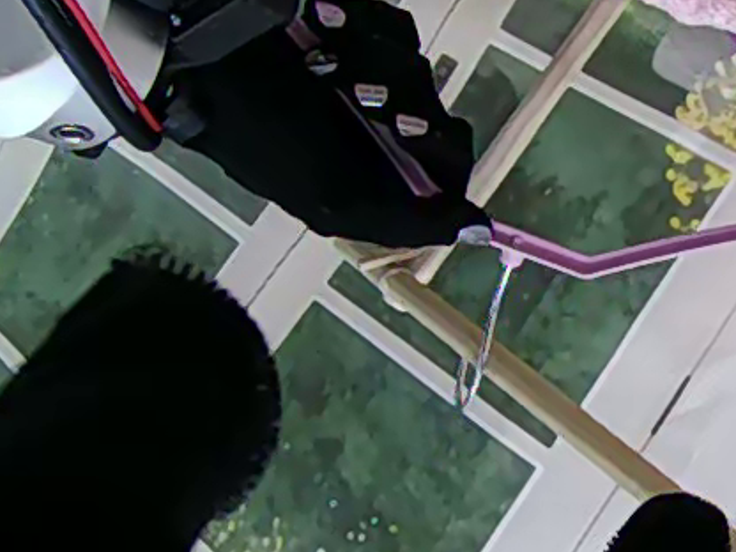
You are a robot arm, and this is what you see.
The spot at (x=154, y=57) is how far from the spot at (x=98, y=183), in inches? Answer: 20.6 in
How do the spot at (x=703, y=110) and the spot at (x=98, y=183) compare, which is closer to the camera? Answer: The spot at (x=703, y=110)
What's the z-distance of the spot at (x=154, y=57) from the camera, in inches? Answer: 13.3 in
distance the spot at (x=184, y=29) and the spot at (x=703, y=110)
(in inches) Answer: 14.7 in
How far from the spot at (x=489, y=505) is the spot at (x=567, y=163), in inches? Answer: 8.9 in
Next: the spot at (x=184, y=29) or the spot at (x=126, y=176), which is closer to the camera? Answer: The spot at (x=184, y=29)
